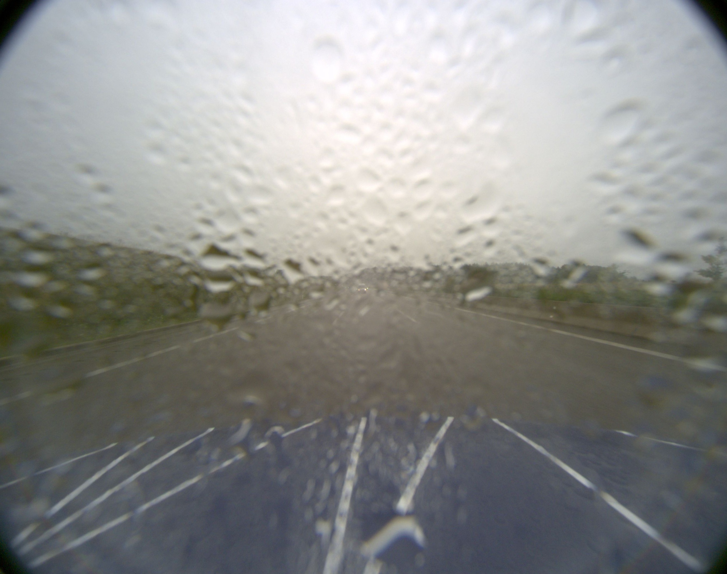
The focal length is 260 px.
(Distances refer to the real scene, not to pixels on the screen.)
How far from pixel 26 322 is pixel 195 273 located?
48.0 ft

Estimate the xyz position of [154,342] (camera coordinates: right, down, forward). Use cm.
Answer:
(-713, 179, 863)

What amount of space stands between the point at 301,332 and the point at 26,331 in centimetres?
928

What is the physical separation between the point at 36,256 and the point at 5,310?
558 cm

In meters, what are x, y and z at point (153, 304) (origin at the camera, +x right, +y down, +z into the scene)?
(-12.22, 0.86, 14.75)

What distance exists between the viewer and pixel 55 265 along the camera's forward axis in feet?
42.1

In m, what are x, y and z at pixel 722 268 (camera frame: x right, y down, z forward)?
(33.21, -2.03, 23.72)

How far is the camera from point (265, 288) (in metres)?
32.0

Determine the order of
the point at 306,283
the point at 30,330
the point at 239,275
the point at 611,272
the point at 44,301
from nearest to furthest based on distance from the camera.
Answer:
the point at 30,330, the point at 44,301, the point at 239,275, the point at 611,272, the point at 306,283

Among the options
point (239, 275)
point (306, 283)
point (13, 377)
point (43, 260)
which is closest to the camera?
point (13, 377)

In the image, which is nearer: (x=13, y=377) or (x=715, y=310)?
(x=13, y=377)

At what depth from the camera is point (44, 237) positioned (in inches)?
555

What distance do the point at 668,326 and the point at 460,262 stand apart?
6.82m

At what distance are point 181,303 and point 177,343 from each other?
10.2 m

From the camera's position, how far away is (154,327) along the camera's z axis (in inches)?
515

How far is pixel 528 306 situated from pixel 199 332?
46.0 feet

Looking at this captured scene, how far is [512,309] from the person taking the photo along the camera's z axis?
12310mm

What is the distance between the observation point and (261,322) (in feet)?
43.4

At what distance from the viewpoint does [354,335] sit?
8.64m

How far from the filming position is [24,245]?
12697 millimetres

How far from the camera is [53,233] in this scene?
49.1 feet

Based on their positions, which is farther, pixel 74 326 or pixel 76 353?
pixel 74 326

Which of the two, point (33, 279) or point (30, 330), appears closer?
point (30, 330)
